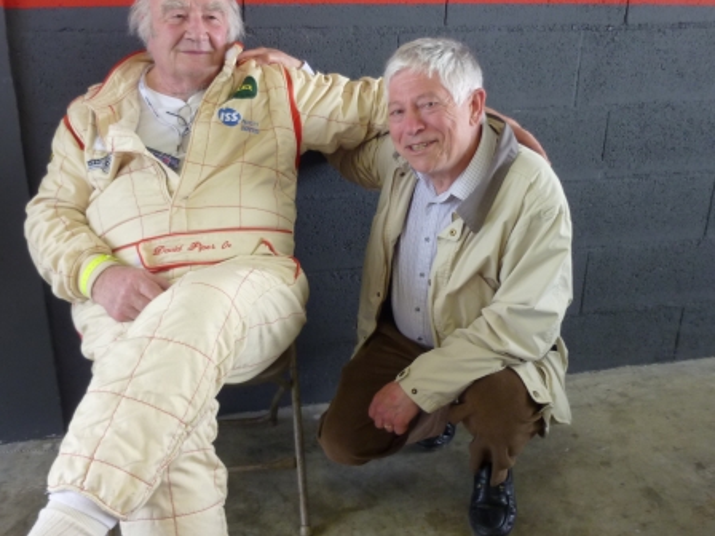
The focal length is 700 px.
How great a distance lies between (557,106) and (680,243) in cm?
72

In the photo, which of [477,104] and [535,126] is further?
[535,126]

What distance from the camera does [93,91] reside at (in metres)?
1.72

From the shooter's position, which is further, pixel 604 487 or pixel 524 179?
pixel 604 487

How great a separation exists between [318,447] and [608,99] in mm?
1426

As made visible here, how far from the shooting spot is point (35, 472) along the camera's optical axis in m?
1.98

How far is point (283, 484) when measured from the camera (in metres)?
1.98

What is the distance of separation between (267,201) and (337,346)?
2.40ft

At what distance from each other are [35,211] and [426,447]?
1.29 meters

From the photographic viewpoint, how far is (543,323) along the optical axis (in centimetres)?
160

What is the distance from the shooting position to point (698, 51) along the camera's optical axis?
231cm

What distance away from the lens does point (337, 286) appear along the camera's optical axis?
7.32ft

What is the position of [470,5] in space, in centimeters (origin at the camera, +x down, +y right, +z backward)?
(-77, 33, -204)

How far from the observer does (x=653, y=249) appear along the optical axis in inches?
98.7

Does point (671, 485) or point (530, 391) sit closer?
point (530, 391)

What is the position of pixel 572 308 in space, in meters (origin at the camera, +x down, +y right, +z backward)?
(0.14, 0.74, -2.50)

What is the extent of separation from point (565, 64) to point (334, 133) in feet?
2.75

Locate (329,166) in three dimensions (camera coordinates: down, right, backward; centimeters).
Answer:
(-30, -8, -209)

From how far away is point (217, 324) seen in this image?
136 cm

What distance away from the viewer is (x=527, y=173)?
1.58m

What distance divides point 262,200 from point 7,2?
822mm
